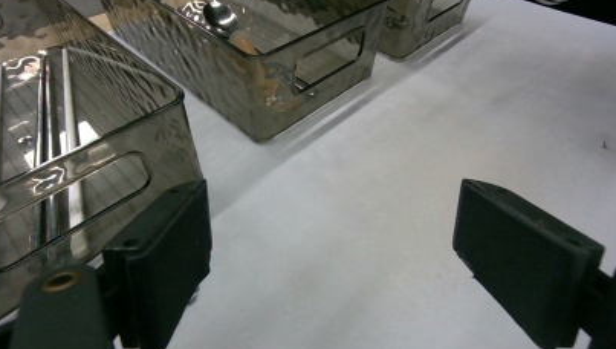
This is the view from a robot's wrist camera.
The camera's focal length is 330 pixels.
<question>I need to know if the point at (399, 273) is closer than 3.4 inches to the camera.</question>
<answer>Nope.</answer>
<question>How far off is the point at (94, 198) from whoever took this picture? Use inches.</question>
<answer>8.7 inches.</answer>
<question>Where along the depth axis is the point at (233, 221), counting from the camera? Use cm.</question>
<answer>21.6 centimeters.</answer>
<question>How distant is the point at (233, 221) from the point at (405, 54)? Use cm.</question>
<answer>25.9 centimeters.</answer>
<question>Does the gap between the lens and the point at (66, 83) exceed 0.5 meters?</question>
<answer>Nope.</answer>
